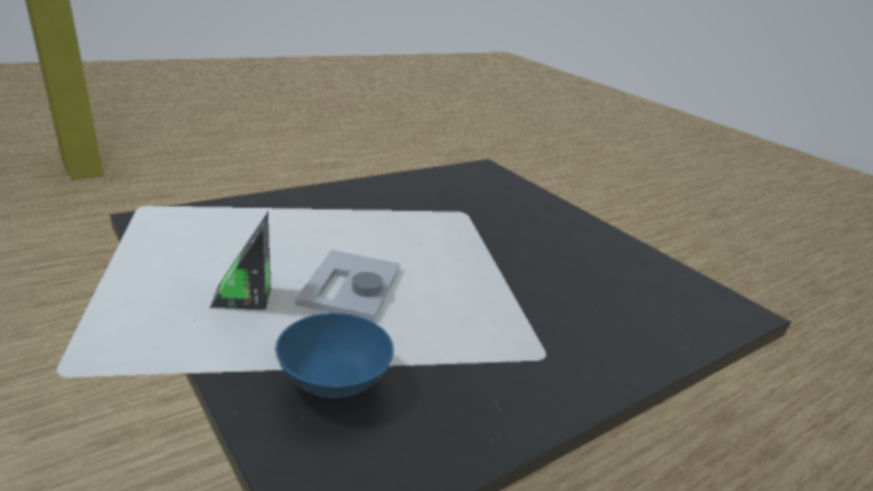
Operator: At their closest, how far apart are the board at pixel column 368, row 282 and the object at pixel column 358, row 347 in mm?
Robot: 63 mm
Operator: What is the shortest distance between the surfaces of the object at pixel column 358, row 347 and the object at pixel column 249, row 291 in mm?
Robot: 95 mm
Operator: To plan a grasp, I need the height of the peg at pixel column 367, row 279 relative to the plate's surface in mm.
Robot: 15 mm
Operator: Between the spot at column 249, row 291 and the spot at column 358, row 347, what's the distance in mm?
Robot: 171 mm
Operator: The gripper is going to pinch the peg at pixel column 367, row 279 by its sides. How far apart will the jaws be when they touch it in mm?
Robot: 44 mm
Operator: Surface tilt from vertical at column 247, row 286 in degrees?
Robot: 0°
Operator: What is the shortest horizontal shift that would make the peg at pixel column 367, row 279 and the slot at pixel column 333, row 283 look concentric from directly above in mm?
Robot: 49 mm
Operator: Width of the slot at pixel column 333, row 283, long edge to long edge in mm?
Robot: 25 mm
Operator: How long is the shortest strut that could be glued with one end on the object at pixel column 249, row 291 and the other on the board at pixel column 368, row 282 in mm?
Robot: 37 mm
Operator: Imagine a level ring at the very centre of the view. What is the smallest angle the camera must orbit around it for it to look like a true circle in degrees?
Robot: 62°
